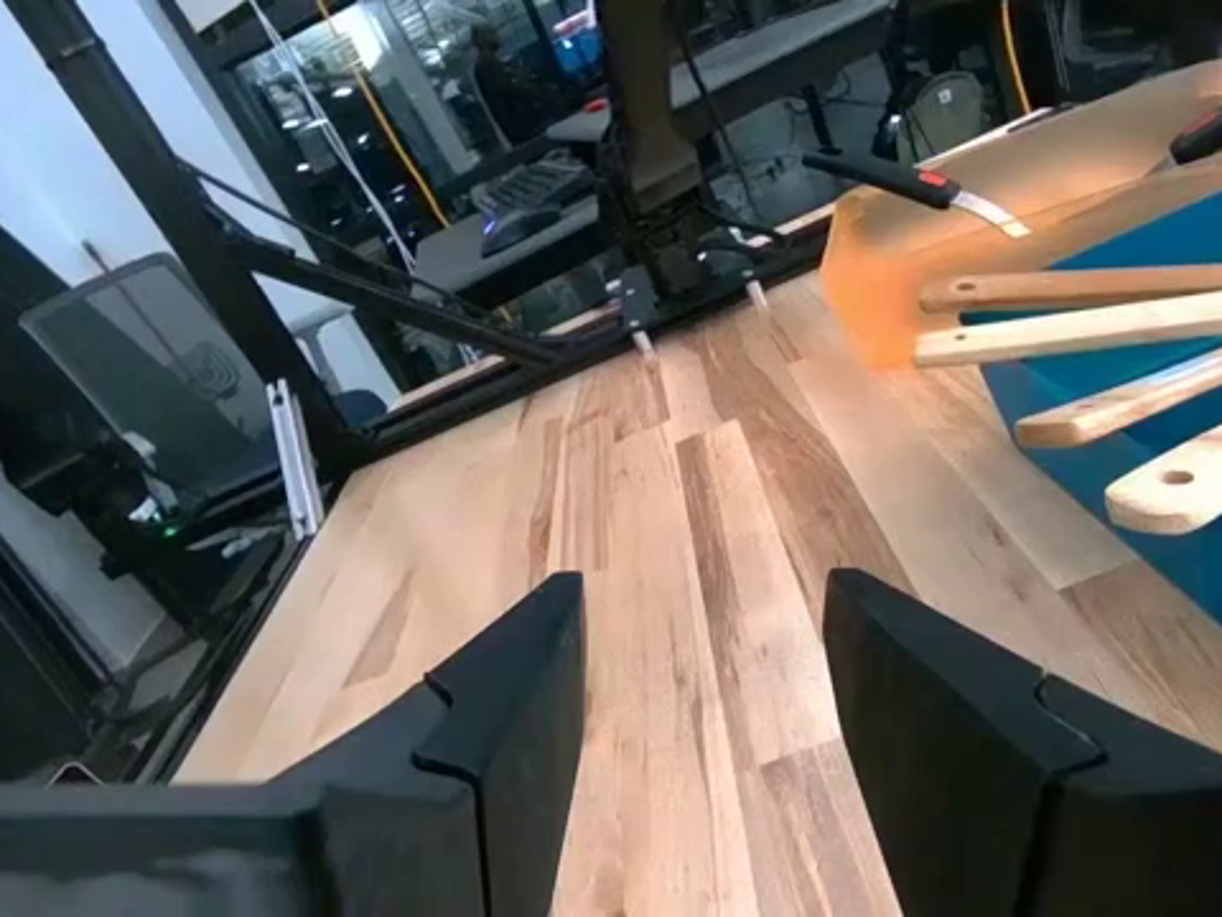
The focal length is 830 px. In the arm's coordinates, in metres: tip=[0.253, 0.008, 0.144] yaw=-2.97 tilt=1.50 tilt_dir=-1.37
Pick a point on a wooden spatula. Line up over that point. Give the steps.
Wooden spatula: pixel (1192, 485)
Going straight down, the gripper lands: below the image
Gap right in the image: about 0.103 m
Gap up in the image: about 0.096 m
Image right, in the arm's axes = (cos(yaw), sin(yaw)) = (cos(-2.97), sin(-2.97)) = (-0.985, -0.171)
Image up, in the arm's axes = (-sin(yaw), cos(yaw)) = (0.171, -0.985)
Move = gap right * image right + gap up * image up = 0.103 * (-0.985, -0.171) + 0.096 * (0.171, -0.985) = (-0.085, -0.112) m
New position = tip + move = (0.253, 0.008) + (-0.085, -0.112) = (0.168, -0.104) m
Length of the move = sqrt((-0.085)^2 + (-0.112)^2) = 0.141 m
Lined up before the move (within 0.02 m)? 0.141 >= 0.02, so no
